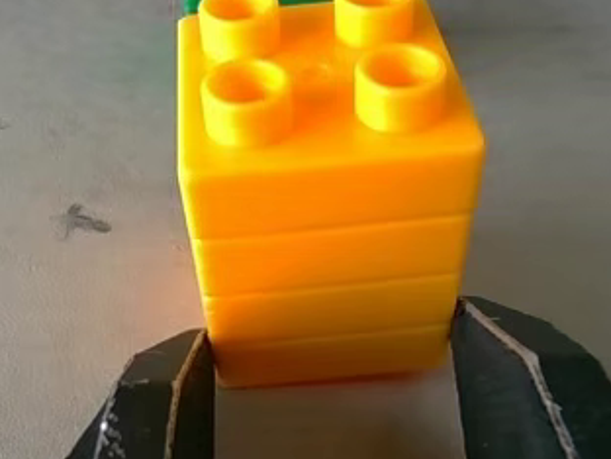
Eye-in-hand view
- the yellow cube at (329, 185) observed depth: 8.6cm.
- the surface at (539, 26) distance to camera: 17.7cm.
- the surface at (451, 206) depth (from camera): 8.9cm.
- the yellow cube at (329, 185) to the surface at (539, 26) dist: 11.1cm.
